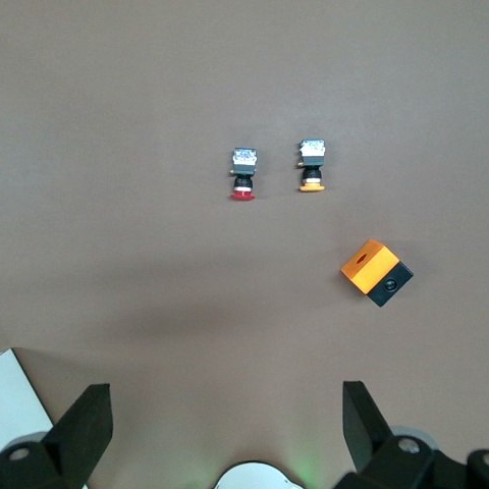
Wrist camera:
Query: For a two-finger grasp, how wide is the orange-and-black block near x=376, y=270? Use inches. Just the number.
Result: 3.4
